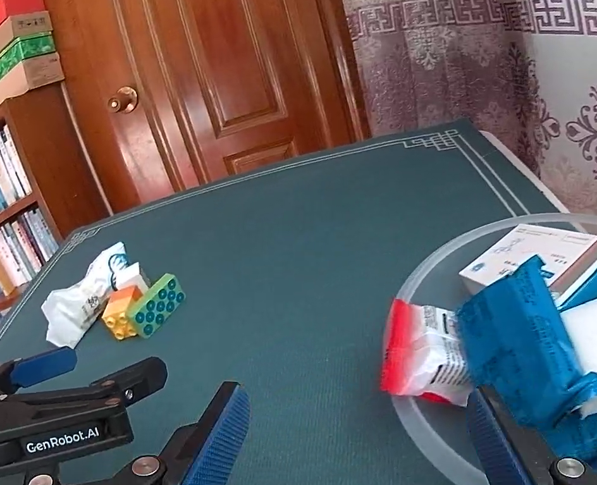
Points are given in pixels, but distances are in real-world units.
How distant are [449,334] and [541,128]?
0.920ft

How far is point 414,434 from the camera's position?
15.1cm

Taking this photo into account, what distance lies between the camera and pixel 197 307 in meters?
0.353

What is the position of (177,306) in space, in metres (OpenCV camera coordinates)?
(-0.119, 0.060, 0.364)

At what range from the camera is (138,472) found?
0.231 ft

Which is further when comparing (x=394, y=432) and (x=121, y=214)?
(x=121, y=214)

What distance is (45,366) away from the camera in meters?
0.224

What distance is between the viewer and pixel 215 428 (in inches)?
3.54

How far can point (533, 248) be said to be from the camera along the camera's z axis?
0.205 meters

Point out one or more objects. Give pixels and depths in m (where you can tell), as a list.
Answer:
- blue packet (525, 337): 0.134 m
- red-and-white pouch (421, 350): 0.172 m
- white box (538, 252)

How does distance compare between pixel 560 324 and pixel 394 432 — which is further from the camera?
pixel 394 432

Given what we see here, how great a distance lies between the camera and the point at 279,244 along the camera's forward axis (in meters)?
0.404

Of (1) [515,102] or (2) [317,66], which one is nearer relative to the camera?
(1) [515,102]

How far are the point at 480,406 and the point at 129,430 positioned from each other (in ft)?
0.459

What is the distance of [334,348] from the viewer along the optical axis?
258 mm

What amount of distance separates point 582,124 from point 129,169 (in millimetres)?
1067

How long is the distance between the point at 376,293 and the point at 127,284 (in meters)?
0.259

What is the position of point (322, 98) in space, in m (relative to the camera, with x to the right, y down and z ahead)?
(0.050, -0.358, 0.919)
